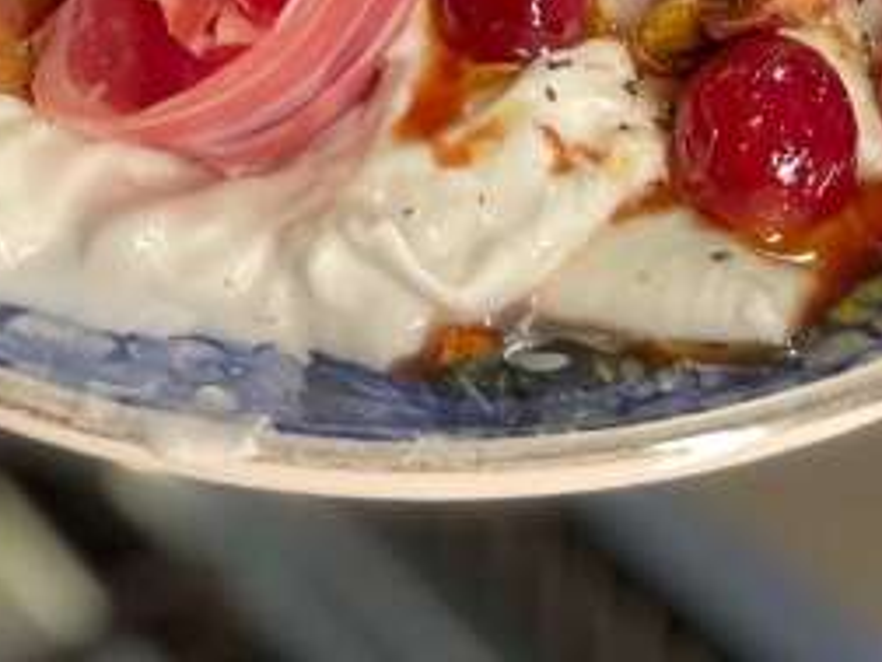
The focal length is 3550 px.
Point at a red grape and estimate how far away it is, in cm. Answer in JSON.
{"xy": [764, 138], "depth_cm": 37.2}
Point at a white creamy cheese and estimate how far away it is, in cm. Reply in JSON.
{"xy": [365, 190], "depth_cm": 37.5}
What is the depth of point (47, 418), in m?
0.352
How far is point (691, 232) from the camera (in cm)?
37.7
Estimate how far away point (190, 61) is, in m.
0.382
